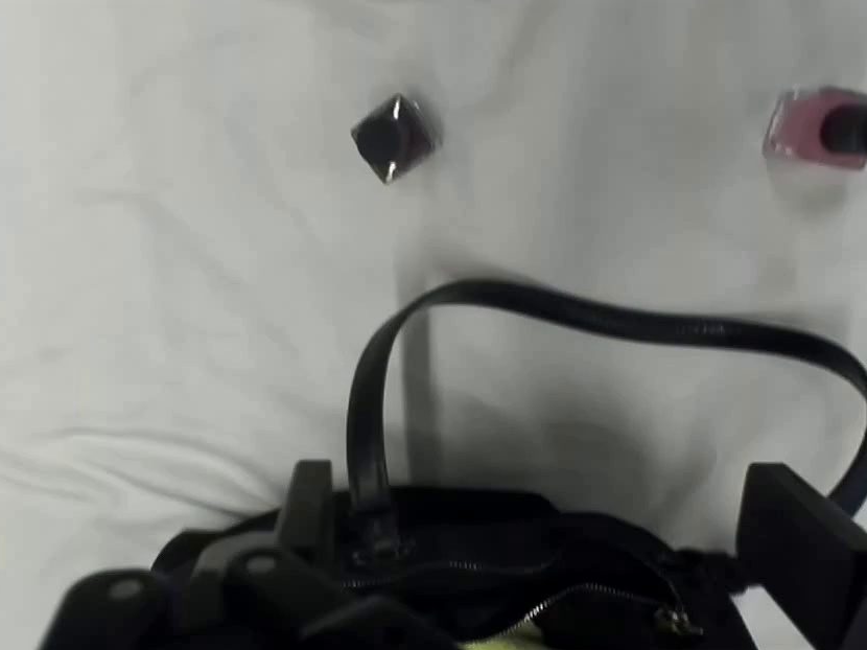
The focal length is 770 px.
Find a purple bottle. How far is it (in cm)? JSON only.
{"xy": [838, 126], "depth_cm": 28.4}
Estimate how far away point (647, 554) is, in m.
0.328
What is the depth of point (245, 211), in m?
0.377
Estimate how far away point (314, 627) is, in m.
0.093
